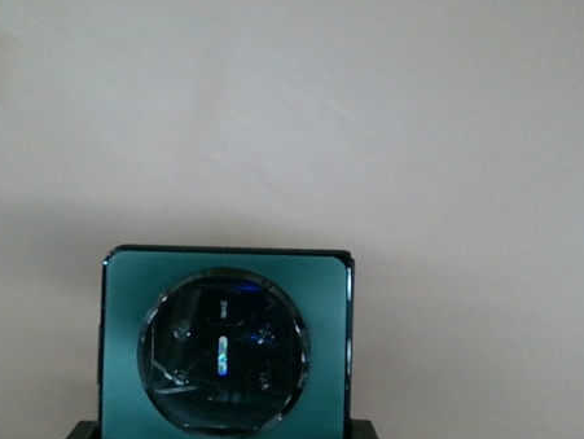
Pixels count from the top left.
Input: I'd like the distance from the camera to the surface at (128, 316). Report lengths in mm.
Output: 134mm
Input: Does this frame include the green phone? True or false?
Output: True
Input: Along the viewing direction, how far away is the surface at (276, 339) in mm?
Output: 133mm
